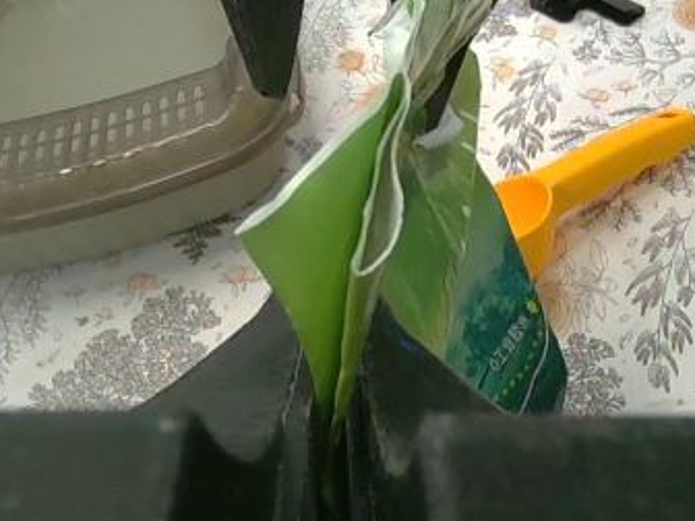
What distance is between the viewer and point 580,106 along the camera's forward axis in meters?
0.501

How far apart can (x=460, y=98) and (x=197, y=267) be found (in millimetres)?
259

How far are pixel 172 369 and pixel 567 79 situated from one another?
303 mm

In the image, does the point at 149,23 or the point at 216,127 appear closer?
the point at 216,127

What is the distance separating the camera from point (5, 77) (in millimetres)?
598

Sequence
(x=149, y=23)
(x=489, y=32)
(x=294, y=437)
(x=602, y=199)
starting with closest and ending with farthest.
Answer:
(x=294, y=437) → (x=602, y=199) → (x=489, y=32) → (x=149, y=23)

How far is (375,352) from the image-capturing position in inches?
3.89

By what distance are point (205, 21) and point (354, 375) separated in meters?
0.553

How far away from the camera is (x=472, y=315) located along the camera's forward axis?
27.5 centimetres

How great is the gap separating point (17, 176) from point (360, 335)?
0.376m

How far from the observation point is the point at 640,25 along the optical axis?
1.751 feet

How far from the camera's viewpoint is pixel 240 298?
1.503 ft

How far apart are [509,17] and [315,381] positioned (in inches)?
20.22

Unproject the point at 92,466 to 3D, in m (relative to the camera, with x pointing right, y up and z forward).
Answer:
(-0.010, -0.008, 0.033)

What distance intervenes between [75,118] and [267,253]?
39.7 centimetres

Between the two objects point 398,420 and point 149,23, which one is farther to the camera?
point 149,23

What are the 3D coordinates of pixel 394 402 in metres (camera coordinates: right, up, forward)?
(0.005, -0.014, 0.083)

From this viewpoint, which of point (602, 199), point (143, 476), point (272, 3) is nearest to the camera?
point (143, 476)

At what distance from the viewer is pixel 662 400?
390mm

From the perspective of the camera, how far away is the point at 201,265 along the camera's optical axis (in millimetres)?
476

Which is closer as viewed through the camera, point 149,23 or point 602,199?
point 602,199

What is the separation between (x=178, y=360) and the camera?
442 millimetres

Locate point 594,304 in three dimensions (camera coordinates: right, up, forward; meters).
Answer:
(0.127, -0.022, 0.422)
